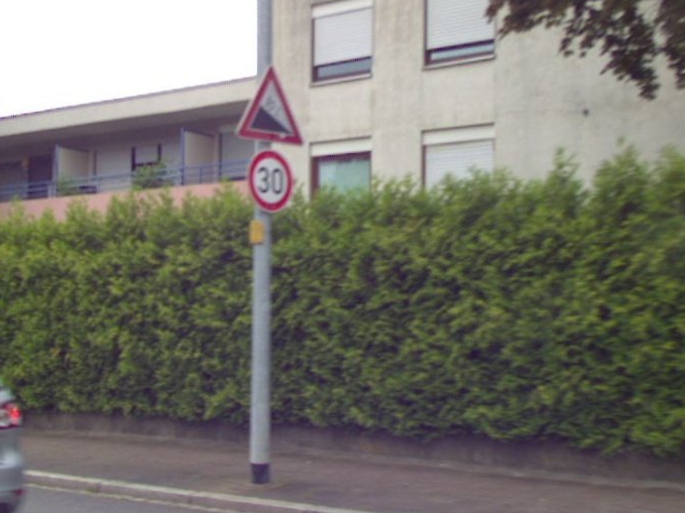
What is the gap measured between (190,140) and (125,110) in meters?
2.16

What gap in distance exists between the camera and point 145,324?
12.9 meters

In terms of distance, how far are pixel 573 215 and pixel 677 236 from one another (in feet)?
3.75

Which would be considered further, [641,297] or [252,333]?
[252,333]

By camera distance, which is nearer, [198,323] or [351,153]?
[198,323]

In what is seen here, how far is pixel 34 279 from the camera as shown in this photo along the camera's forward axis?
46.0 feet

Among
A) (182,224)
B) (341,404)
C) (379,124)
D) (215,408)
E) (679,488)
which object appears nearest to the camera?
(679,488)

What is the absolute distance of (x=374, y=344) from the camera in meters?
10.9

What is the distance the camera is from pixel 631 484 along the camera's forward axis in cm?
936

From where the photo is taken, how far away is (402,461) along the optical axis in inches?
427

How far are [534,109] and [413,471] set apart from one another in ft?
31.1

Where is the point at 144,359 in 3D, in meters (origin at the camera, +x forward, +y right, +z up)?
(12.74, -2.56, -1.29)

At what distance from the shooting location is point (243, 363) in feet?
39.0

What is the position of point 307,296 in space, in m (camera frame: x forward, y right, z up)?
(11.33, -0.41, -0.44)

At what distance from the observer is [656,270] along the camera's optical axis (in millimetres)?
9269

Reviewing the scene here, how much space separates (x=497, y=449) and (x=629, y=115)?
866cm

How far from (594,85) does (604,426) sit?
30.3ft

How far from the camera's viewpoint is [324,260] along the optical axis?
11263mm

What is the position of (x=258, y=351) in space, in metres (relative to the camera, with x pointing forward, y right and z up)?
(11.66, -0.99, -1.08)

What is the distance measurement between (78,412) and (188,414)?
620 centimetres

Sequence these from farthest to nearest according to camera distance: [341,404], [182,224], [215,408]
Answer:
[182,224] → [215,408] → [341,404]

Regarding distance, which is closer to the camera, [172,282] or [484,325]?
[484,325]

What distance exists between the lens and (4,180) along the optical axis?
31.8 m
